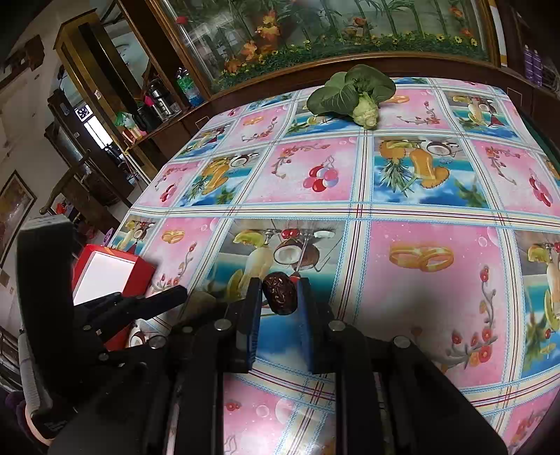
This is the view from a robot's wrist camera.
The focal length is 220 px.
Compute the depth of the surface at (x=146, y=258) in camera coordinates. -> 27.1 centimeters.
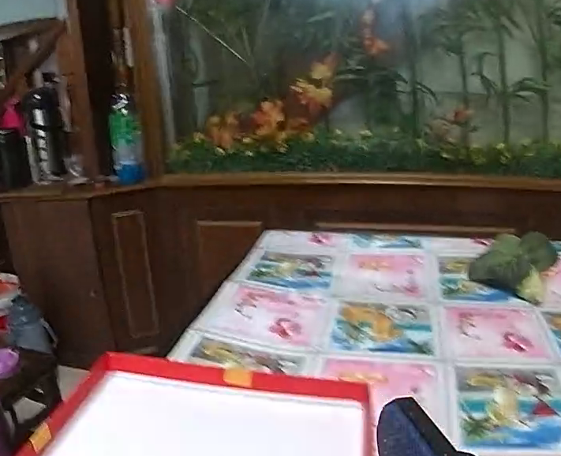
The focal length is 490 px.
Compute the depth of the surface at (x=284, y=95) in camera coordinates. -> 154.8 centimeters.
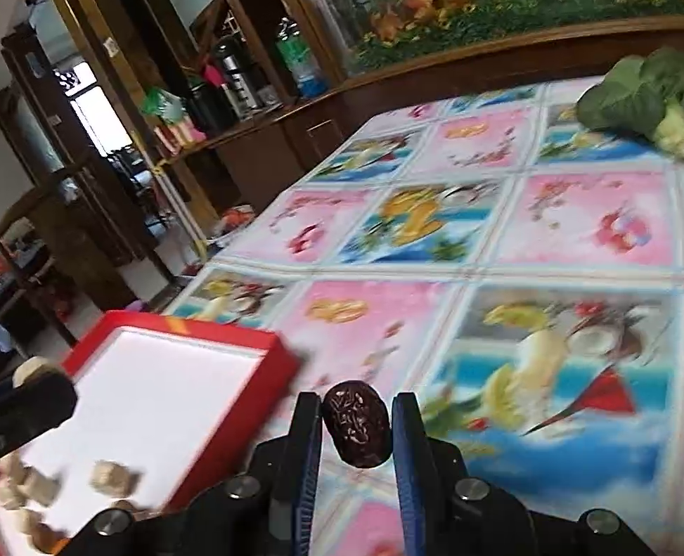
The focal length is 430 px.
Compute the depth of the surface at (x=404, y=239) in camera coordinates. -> 35.2 centimeters.
